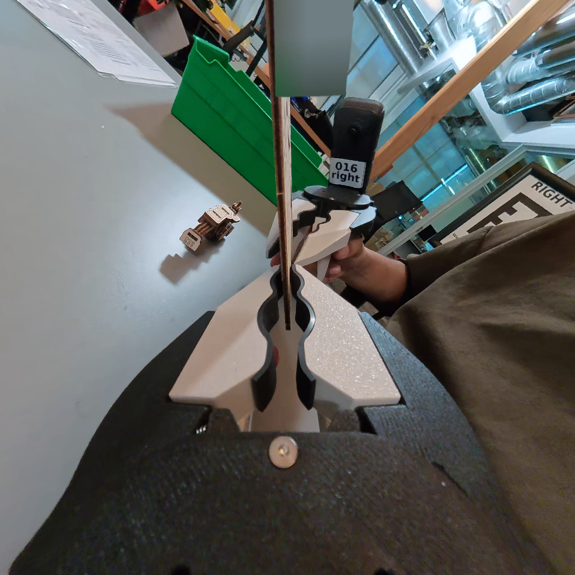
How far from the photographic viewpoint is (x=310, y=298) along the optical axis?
10.2 cm

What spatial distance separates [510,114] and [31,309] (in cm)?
496.3

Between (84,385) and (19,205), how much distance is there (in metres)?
0.12

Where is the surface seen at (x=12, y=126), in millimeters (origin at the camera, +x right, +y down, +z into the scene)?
(-198, -116, 174)

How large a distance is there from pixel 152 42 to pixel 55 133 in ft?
10.65

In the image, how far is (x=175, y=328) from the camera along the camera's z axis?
0.17m

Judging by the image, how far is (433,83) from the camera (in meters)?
4.09

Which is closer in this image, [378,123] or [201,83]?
[378,123]

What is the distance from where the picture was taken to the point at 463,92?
83.80 inches

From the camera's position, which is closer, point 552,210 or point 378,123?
point 378,123

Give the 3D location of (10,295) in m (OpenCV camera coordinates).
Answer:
(-0.137, 0.004, 0.119)

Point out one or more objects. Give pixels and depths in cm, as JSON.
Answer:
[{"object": "green bin", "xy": [236, 124], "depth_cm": 38.1}, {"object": "printed paper", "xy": [93, 40], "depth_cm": 33.8}]

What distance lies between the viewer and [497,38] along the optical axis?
6.430 ft

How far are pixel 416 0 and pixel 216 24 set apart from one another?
3.08 metres

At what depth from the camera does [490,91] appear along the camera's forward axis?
293.1 cm

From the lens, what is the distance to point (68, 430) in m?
0.11

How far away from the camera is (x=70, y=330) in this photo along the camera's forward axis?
128 mm

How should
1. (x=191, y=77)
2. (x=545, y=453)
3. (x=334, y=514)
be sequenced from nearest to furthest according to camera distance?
(x=334, y=514) → (x=545, y=453) → (x=191, y=77)
